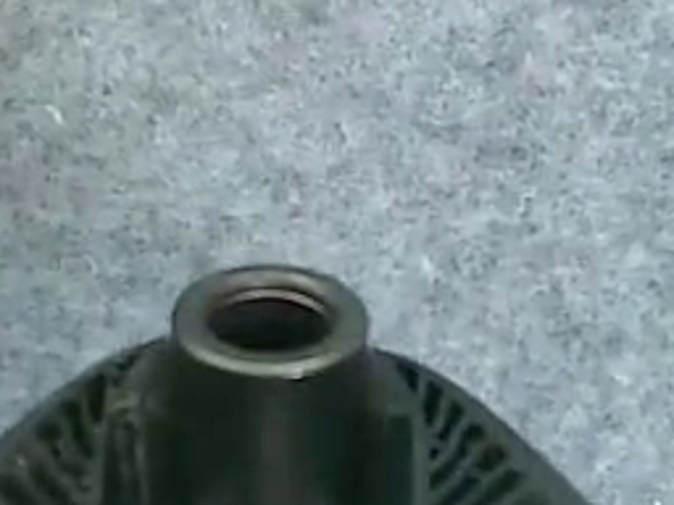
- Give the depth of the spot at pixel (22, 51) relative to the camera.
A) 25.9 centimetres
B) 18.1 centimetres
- B)
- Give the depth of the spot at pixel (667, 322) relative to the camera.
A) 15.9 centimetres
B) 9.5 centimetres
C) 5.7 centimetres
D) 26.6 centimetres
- A)
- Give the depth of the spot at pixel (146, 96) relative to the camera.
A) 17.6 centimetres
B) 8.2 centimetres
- A)
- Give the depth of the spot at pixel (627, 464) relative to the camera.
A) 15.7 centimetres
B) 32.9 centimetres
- A)
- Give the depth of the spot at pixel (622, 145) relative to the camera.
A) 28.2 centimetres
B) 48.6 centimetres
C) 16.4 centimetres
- C)
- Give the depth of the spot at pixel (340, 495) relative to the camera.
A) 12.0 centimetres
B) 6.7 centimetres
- A)
